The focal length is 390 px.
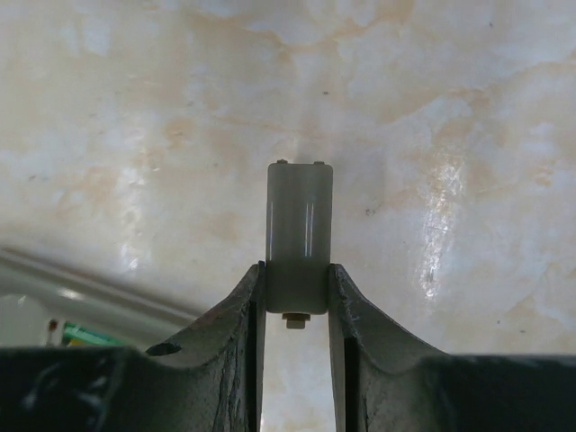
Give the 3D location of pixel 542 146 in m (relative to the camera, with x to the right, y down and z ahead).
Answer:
(0.111, -0.030, 0.163)

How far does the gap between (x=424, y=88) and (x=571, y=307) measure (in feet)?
0.400

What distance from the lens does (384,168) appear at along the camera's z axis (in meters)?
0.173

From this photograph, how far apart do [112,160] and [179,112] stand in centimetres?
4.1

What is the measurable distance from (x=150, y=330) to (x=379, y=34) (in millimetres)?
166

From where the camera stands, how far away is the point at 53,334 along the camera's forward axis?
0.609 ft

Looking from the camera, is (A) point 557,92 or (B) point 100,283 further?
(B) point 100,283

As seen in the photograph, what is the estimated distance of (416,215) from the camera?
0.175 metres

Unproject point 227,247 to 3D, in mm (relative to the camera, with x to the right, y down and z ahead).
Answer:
(-29, 15, 190)

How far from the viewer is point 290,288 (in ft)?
0.462

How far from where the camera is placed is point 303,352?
7.63 inches

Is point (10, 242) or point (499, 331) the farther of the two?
point (10, 242)

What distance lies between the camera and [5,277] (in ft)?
0.619

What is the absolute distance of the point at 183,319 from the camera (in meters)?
0.192

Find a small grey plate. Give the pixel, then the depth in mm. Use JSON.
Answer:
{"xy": [299, 215], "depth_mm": 140}

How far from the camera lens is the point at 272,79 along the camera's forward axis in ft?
0.570

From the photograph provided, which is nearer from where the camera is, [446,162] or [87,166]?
[446,162]

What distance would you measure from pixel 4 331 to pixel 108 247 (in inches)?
2.35
